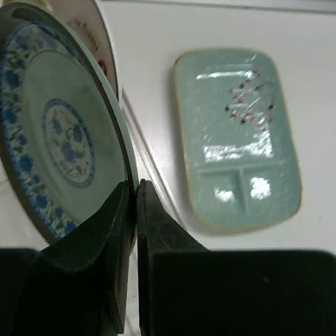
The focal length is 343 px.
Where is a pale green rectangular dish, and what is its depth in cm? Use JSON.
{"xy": [237, 139], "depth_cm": 40.4}
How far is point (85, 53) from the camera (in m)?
0.147
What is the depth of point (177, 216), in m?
0.383
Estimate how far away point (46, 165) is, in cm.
22.2
